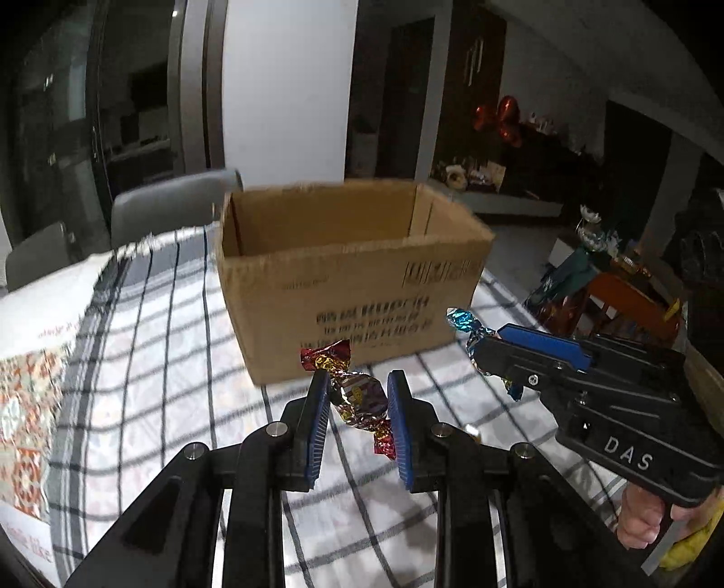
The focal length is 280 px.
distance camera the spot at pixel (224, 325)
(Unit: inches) 13 inches
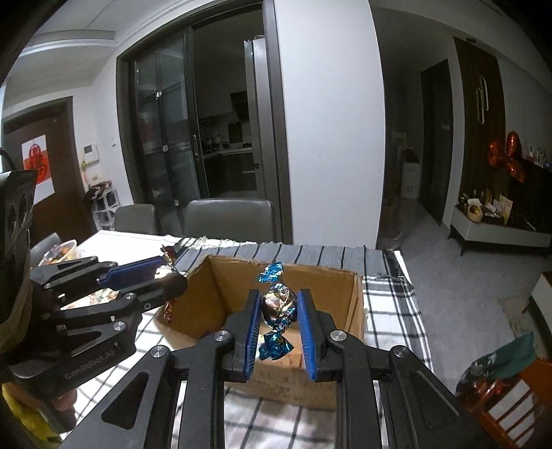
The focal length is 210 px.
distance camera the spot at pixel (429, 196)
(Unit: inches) 96 inches
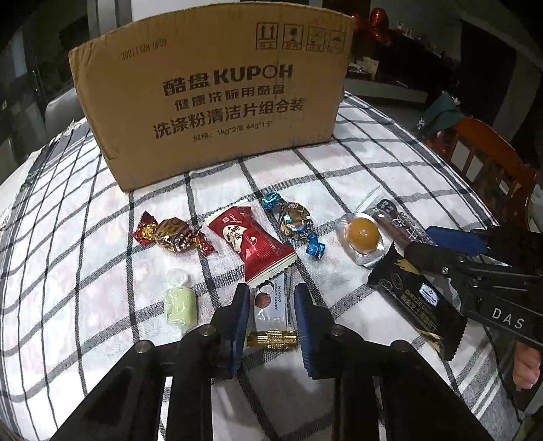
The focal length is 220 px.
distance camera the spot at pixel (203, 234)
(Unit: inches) 6 inches
